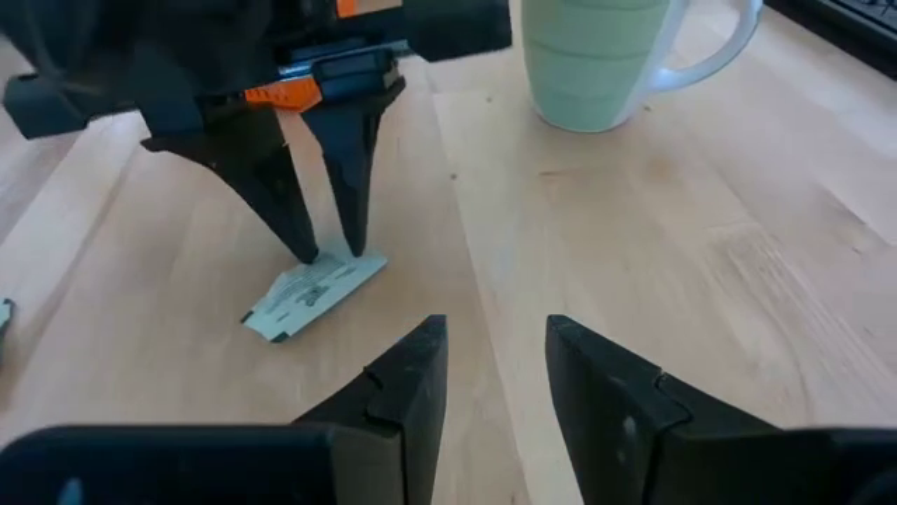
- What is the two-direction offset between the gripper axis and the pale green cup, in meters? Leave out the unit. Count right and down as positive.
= [0.060, -0.076]
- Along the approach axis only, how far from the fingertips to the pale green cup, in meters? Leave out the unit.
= 0.147
